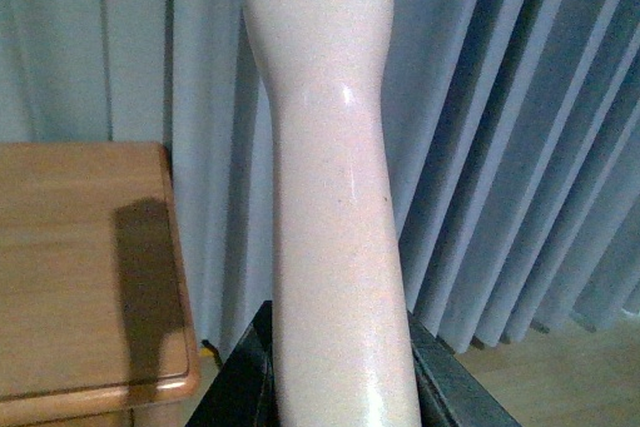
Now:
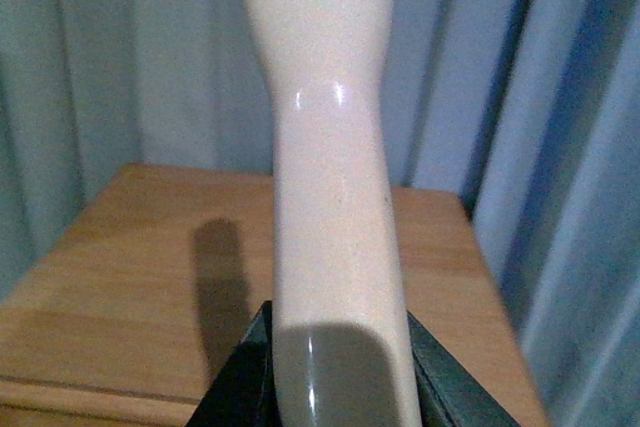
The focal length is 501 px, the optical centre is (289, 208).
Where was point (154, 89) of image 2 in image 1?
[134, 54]
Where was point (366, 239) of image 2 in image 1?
moved
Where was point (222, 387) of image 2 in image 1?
on the gripper
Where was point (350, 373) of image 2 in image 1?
moved
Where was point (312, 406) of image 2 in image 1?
moved
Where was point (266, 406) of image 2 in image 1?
on the gripper
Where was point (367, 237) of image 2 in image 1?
moved
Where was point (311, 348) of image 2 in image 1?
moved
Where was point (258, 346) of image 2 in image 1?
on the gripper
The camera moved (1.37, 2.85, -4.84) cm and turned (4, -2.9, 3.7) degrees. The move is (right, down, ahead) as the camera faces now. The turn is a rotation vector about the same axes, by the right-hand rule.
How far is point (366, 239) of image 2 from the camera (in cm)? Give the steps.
Same point in image 1: it moved, so can't triangulate
Depth by eye: about 8.6 cm
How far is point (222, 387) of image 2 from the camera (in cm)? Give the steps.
Same point in image 1: it moves with the camera, so can't triangulate
Depth by eye: about 7.4 cm
